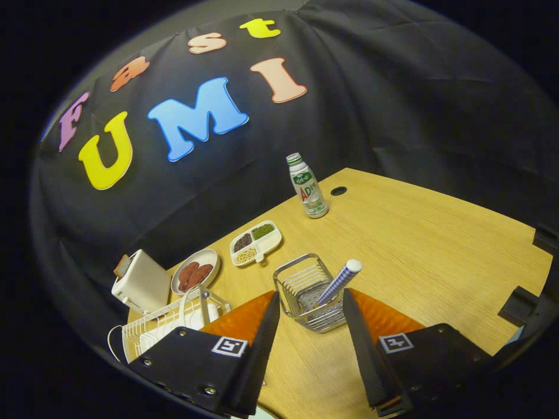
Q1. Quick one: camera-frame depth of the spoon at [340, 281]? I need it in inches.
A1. 5.2 inches

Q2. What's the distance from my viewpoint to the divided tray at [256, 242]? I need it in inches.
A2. 20.2 inches

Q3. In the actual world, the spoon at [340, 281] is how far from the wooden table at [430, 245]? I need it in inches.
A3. 9.2 inches

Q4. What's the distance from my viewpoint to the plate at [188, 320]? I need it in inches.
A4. 13.9 inches

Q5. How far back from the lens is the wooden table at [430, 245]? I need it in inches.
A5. 9.7 inches

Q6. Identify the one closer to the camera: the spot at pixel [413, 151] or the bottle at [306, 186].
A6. the bottle at [306, 186]

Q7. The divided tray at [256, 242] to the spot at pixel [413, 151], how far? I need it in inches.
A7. 29.8 inches

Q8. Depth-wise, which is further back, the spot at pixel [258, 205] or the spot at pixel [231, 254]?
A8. the spot at pixel [258, 205]

